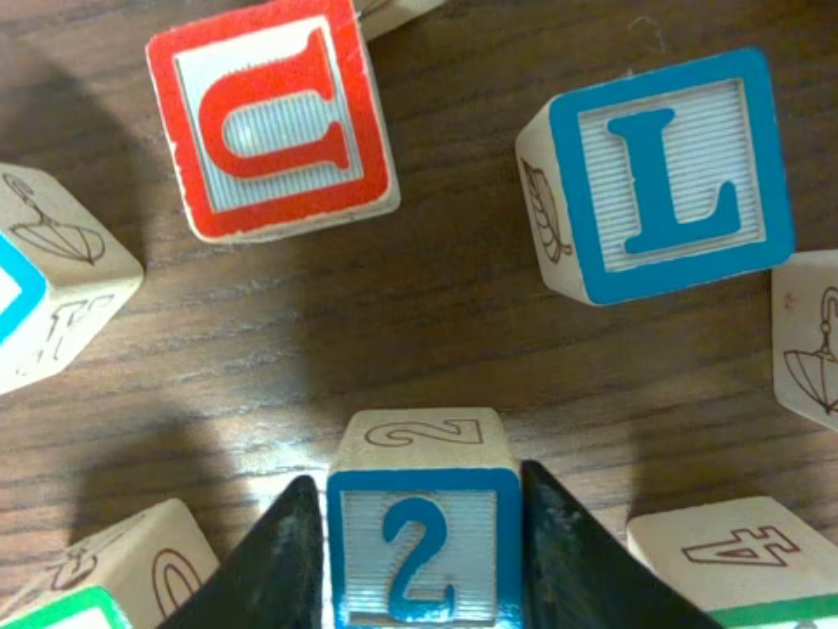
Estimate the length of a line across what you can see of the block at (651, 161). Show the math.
True size ≈ 3.0 cm
Edge pixels: (632, 76), (681, 288)
Size in pixels = sqrt((681 - 632)^2 + (288 - 76)^2) = 218 px
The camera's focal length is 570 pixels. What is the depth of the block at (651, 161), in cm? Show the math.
Depth = focal length * true size / size in pixels = 570 * 3.0 / 218 = 7.8 cm
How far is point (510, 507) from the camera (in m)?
0.084
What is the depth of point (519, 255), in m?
0.111
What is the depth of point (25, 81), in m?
0.110
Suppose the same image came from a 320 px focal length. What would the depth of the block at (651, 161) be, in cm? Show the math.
Depth = focal length * true size / size in pixels = 320 * 3.0 / 218 = 4.4 cm
